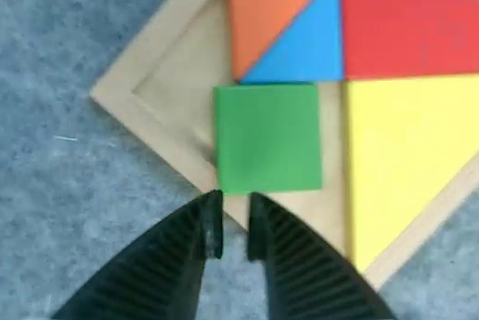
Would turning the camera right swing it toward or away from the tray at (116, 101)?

away from

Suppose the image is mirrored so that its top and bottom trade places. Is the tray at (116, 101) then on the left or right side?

left

